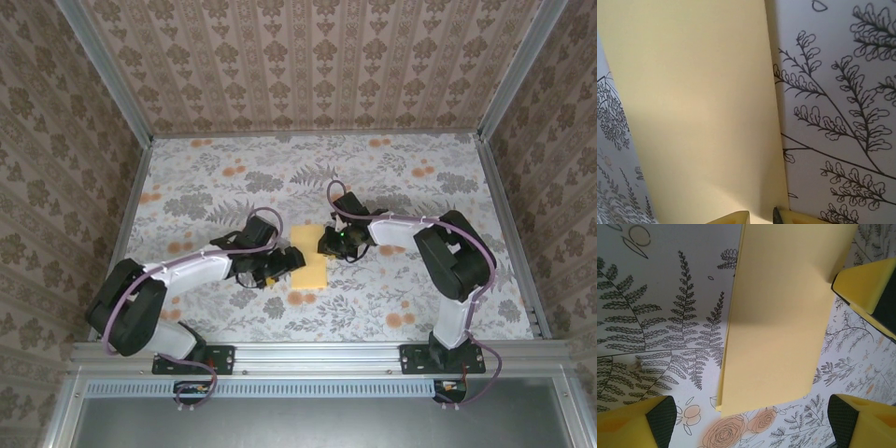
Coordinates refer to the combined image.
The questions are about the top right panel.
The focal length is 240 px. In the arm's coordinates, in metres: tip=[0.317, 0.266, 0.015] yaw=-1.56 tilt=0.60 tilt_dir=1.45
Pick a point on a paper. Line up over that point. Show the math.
Paper: at (693, 105)
Where the gripper would land: (767, 217)
Gap right in the picture ~ -0.034 m
Gap up in the picture ~ 0.041 m
Picture right, in the arm's axes = (cos(yaw), sin(yaw)) = (cos(-1.56), sin(-1.56)) = (0.011, -1.000)
Picture up, in the arm's axes = (-sin(yaw), cos(yaw)) = (1.000, 0.011)
Move = gap right * picture right + gap up * picture up = -0.034 * (0.011, -1.000) + 0.041 * (1.000, 0.011) = (0.041, 0.034) m
New position = tip + move = (0.317, 0.266) + (0.041, 0.034) = (0.358, 0.300) m
Distance to move = sqrt(0.041**2 + 0.034**2) = 0.053 m
Lined up already (within 0.02 m)? 0.053 >= 0.02, so no
